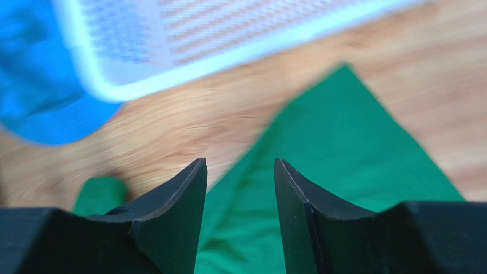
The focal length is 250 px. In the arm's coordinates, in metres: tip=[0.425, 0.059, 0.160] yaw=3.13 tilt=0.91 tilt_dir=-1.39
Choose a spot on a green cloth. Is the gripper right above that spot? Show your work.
Green cloth: pixel (333, 133)
Going straight down, the gripper lands at: (269, 151)
Gap right in the image ≈ 0.070 m
Gap up in the image ≈ 0.020 m
Image right, in the arm's axes = (cos(yaw), sin(yaw)) = (cos(3.13), sin(3.13)) = (-1.000, 0.012)
Image up, in the arm's axes = (-sin(yaw), cos(yaw)) = (-0.012, -1.000)
Move = gap right × image right + gap up × image up = 0.070 × (-1.000, 0.012) + 0.020 × (-0.012, -1.000) = (-0.070, -0.019) m
New position = tip + move = (0.425, 0.059) + (-0.070, -0.019) = (0.355, 0.040) m
Length of the move = √((-0.070)² + (-0.019)²) = 0.073 m
Lined up (within 0.02 m)? 0.073 ≥ 0.02, so no
